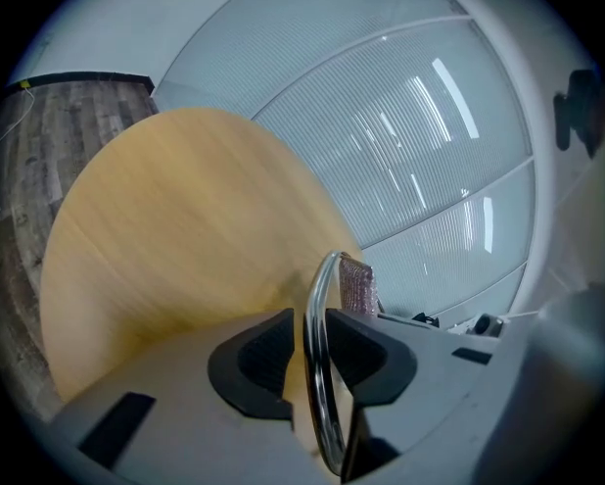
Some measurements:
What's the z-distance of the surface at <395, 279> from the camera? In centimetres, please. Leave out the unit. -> 101
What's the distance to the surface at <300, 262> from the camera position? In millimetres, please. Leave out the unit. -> 244
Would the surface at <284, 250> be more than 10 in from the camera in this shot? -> No.
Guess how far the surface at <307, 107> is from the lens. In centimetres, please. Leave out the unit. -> 62
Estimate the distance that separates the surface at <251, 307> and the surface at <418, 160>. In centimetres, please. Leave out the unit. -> 99
